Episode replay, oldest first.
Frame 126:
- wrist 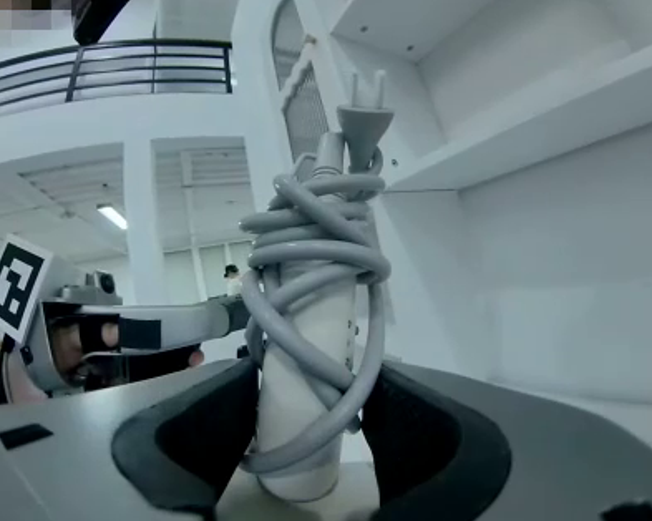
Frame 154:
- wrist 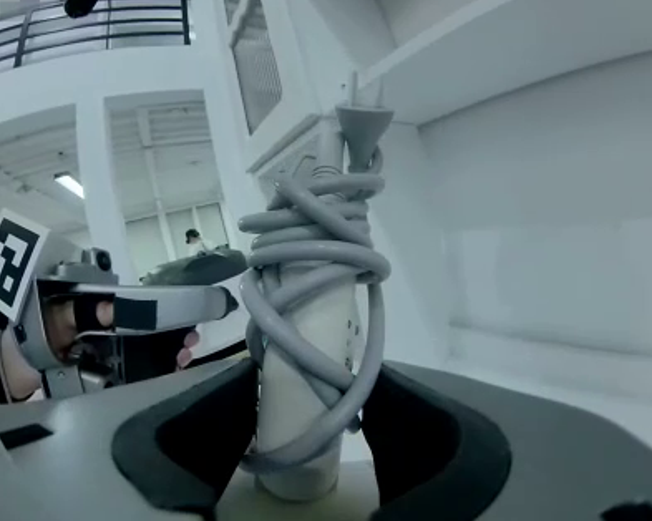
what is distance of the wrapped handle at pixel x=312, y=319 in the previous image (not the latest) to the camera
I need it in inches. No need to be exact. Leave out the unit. 3
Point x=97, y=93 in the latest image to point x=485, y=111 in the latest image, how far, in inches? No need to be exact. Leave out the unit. 84
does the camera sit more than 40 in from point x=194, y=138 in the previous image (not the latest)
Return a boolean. true
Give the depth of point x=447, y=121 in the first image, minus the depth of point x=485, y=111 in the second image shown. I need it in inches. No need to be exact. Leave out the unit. 5
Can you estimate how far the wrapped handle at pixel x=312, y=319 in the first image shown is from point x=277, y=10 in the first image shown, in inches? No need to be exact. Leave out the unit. 31
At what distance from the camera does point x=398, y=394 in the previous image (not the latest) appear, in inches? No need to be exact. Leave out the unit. 3
